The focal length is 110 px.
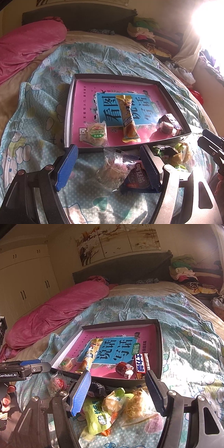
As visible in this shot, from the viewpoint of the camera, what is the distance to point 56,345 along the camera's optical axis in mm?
388

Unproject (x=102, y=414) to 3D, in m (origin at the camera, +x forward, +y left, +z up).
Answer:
(0.132, 0.017, -0.123)

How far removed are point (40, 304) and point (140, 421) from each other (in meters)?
2.81

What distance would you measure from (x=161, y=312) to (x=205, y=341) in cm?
27.9

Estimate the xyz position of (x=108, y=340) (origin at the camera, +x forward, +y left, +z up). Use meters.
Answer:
(0.344, 0.010, -0.014)

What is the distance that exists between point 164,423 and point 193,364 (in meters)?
0.15

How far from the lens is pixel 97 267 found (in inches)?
76.61

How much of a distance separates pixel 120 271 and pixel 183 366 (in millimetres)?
2111

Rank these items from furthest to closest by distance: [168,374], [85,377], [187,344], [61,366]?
[61,366] > [187,344] > [168,374] > [85,377]

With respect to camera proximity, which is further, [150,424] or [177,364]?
[177,364]

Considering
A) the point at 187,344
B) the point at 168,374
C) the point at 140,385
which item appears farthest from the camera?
the point at 187,344

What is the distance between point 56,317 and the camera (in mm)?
674

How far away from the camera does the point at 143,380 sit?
0.16 meters

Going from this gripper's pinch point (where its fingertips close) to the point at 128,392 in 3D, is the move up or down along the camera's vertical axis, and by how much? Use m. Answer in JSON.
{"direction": "down", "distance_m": 0.057}

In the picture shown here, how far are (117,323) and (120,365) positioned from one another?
20.3cm

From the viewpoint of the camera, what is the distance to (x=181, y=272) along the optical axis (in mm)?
1105

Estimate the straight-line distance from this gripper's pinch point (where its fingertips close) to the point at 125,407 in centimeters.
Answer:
6.6

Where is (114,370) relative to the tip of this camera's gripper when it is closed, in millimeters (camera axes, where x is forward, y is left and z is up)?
(109, 5, -31)

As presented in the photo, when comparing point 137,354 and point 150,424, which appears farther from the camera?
point 137,354

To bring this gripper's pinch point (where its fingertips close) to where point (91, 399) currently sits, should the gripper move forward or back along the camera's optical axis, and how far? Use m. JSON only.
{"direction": "forward", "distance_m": 0.046}

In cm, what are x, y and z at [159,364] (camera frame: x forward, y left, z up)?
(20.2, -10.0, -5.9)

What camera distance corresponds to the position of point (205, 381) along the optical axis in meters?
0.14

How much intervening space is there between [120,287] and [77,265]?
1.54 m

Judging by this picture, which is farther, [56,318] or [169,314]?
[56,318]

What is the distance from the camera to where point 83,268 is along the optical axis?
2.12m

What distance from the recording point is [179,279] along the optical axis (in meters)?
1.17

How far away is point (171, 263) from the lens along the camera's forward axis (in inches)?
48.69
